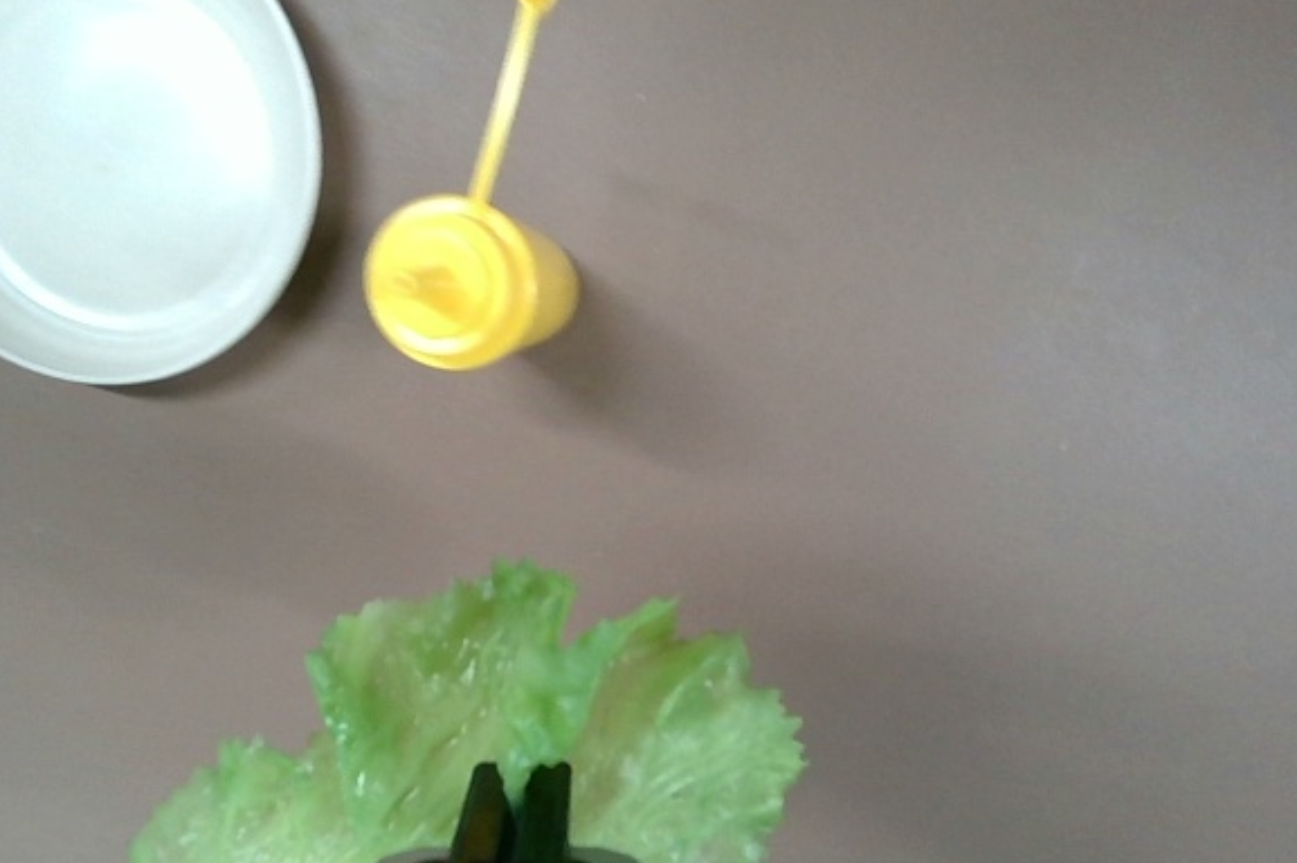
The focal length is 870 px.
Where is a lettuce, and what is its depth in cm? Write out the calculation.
Pixel: (434, 686)
Endpoints: (218, 756), (790, 716)
Span in the image = √((790 - 218)² + (756 - 716)²) = 573 px
Actual span ≈ 12.4 cm
Distance from the camera = focal length · actual span / span in the image = 870 · 12.4 / 573 = 18.8 cm
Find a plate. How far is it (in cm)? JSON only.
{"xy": [91, 149], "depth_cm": 36.6}
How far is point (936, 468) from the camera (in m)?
0.376
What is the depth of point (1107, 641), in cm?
38.8
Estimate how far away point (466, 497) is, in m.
0.394
